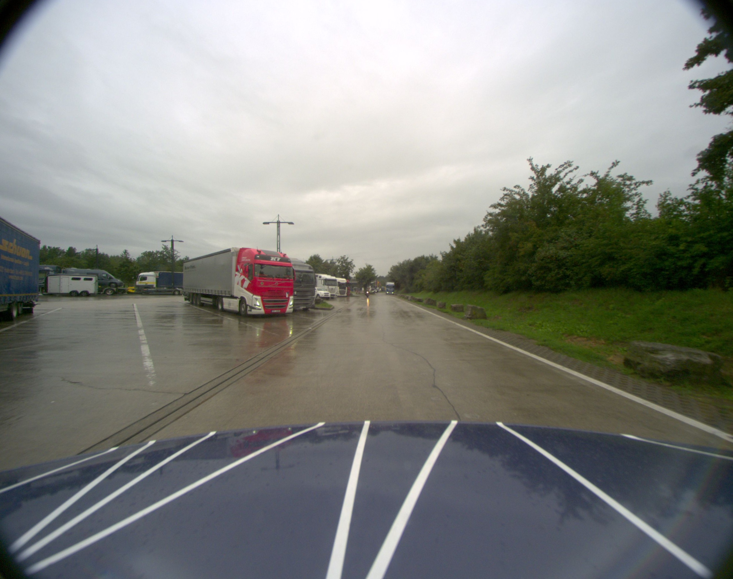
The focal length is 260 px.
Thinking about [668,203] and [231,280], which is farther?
[231,280]

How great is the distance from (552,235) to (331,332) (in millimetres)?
11919

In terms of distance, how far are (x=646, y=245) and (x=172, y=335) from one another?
52.6 ft

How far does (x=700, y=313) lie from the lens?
6379 mm

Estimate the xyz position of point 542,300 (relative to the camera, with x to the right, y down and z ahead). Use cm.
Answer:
(872, 38, 1285)

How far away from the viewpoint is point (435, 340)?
8.13 metres

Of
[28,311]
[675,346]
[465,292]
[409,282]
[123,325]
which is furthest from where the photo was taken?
[409,282]

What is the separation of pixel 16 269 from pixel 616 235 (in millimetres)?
23866

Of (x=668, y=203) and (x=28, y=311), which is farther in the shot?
(x=28, y=311)

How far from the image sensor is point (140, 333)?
31.6 ft

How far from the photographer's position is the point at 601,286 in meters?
11.0

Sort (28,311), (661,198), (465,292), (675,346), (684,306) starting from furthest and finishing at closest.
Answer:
(465,292)
(28,311)
(661,198)
(684,306)
(675,346)

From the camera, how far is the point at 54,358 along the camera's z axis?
6079 mm

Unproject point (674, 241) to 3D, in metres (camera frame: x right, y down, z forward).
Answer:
(9.53, -1.58, 7.99)

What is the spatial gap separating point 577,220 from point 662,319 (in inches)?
308

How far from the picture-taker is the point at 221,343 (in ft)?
26.6

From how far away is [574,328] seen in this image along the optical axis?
8.62 metres

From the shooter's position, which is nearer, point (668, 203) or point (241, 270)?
point (668, 203)

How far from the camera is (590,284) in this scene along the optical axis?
10232 mm

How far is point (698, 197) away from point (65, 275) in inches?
2024

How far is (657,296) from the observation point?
26.5ft

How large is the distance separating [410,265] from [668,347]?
5638cm

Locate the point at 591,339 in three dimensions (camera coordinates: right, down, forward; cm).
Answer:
(660, 138, 759)
